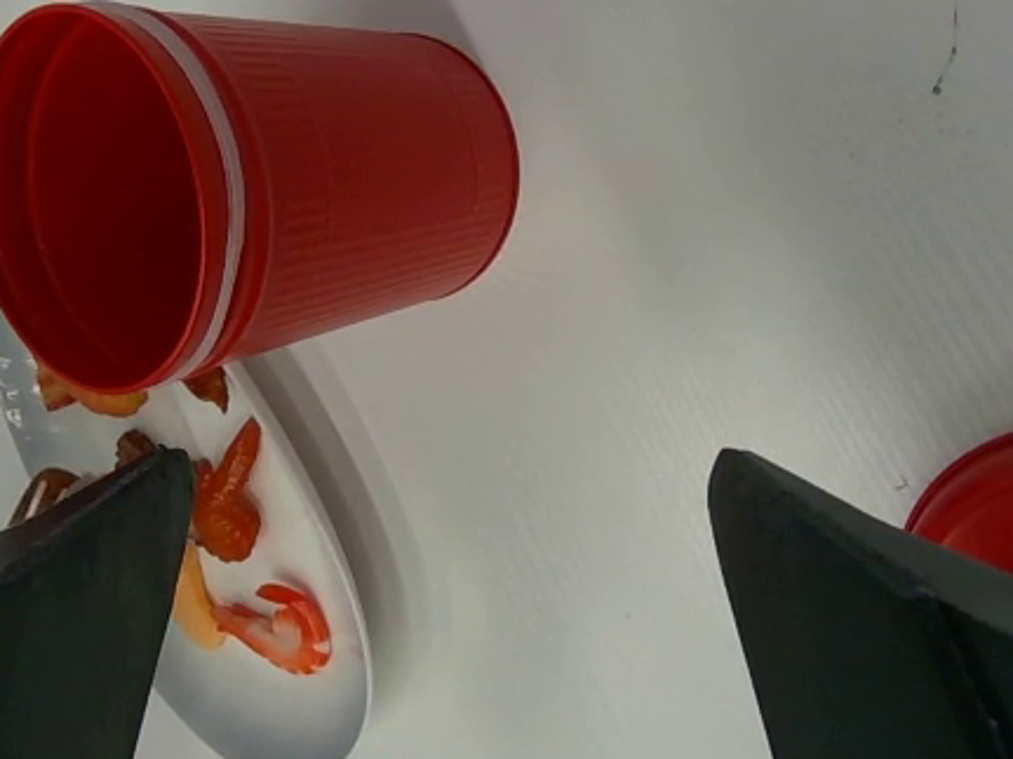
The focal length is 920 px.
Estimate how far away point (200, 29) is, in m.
0.235
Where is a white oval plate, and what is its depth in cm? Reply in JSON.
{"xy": [285, 727], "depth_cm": 46.0}
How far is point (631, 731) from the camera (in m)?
0.368
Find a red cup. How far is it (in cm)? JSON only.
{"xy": [205, 191], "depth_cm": 21.6}
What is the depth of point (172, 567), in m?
0.142
